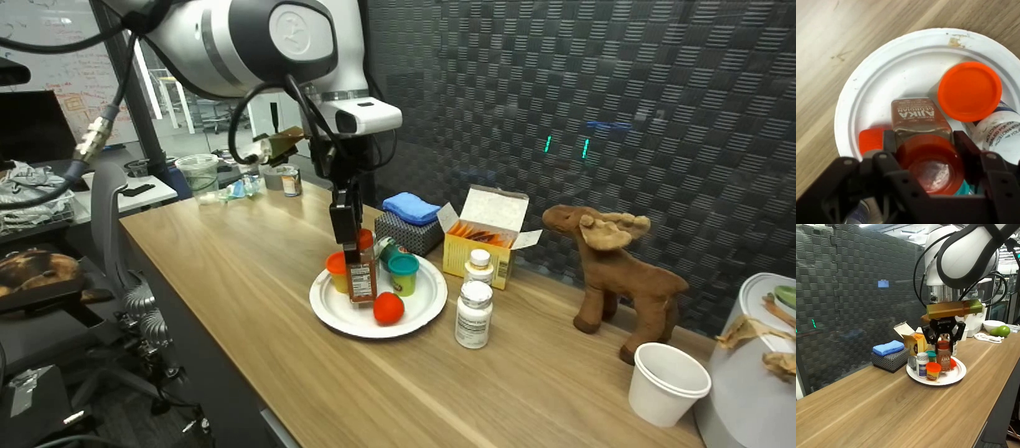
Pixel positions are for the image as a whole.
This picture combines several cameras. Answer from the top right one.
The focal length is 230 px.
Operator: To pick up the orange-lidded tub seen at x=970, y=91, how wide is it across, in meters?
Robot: ~0.050 meters
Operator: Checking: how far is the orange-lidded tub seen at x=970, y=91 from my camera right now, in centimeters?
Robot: ~19.0 centimeters
